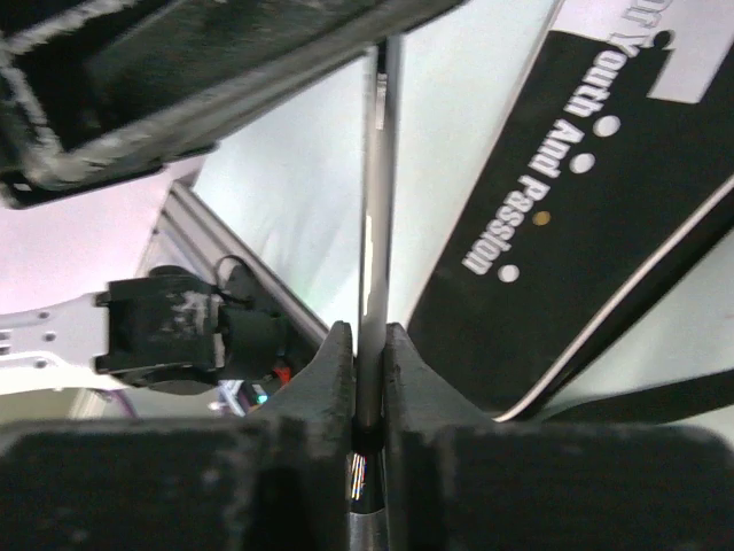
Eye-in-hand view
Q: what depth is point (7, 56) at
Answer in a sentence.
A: The estimated depth of point (7, 56) from the camera is 8.6 centimetres.
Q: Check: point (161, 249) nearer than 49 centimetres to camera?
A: no
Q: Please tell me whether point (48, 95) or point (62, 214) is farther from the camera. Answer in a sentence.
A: Looking at point (48, 95) and point (62, 214), the one further back is point (62, 214).
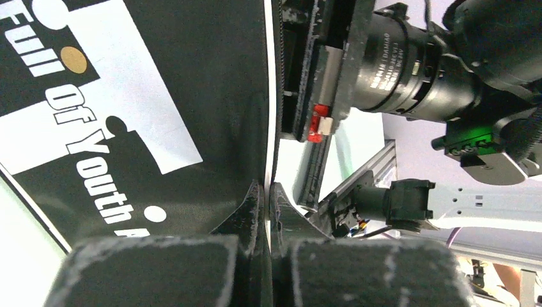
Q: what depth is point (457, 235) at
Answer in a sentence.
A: The estimated depth of point (457, 235) from the camera is 78.1 centimetres.
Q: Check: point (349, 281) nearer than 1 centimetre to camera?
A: no
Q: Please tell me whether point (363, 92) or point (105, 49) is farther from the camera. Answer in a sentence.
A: Looking at point (363, 92) and point (105, 49), the one further back is point (363, 92).
